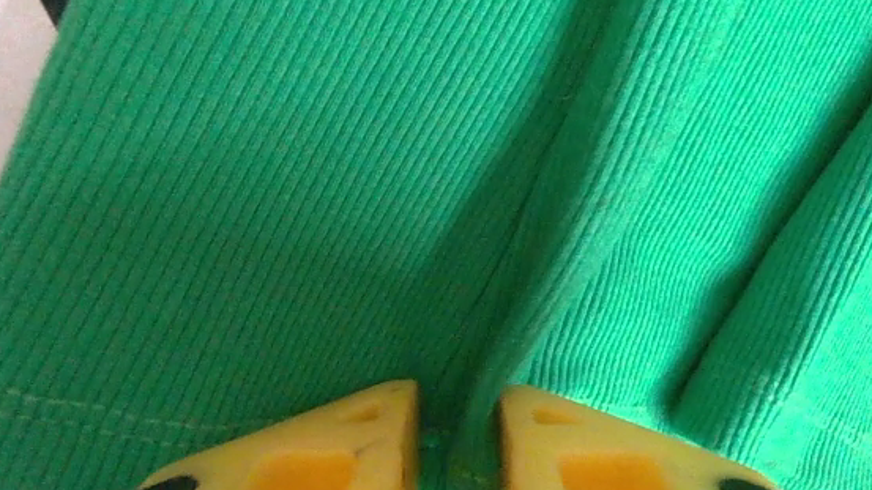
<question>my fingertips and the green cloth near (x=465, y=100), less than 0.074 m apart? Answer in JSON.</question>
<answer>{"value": true}</answer>
